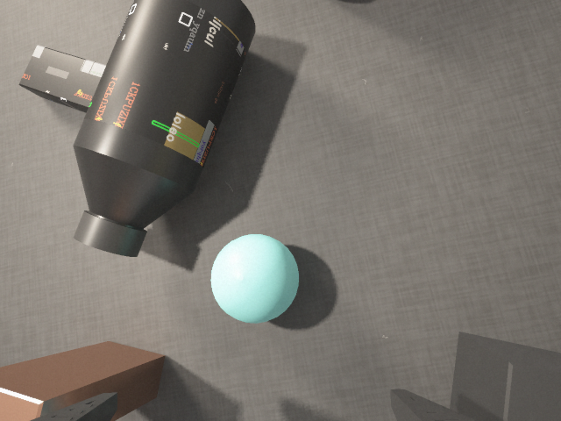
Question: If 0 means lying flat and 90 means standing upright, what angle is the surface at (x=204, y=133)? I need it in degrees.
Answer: 86

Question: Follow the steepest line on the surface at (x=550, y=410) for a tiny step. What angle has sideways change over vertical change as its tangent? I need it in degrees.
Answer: 90

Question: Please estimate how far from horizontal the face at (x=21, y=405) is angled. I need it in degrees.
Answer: 0

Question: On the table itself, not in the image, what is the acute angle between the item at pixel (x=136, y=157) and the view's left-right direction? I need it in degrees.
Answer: 70

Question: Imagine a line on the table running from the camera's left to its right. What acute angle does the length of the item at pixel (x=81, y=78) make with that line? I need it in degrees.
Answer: 22

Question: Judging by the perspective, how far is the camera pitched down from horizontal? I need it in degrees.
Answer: 73

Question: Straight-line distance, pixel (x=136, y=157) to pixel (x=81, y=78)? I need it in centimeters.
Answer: 10

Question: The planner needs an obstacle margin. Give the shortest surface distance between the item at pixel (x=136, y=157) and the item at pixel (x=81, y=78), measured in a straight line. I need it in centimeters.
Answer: 2

